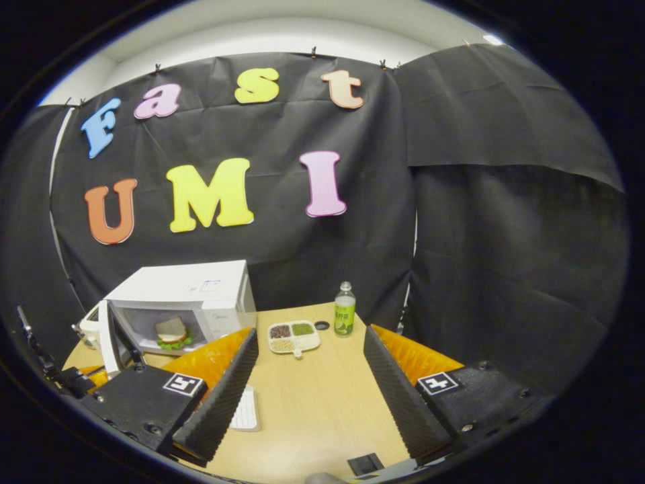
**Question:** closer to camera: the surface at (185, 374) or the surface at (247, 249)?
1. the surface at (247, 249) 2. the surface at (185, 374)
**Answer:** 2. the surface at (185, 374)

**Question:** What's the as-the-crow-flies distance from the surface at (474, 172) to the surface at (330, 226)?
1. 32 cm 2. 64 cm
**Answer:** 2. 64 cm

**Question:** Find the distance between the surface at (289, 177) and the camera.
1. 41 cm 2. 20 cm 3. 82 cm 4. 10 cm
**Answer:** 3. 82 cm

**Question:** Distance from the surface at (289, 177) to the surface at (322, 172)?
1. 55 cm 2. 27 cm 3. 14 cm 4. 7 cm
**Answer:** 3. 14 cm

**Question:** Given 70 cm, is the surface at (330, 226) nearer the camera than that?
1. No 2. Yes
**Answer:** 1. No

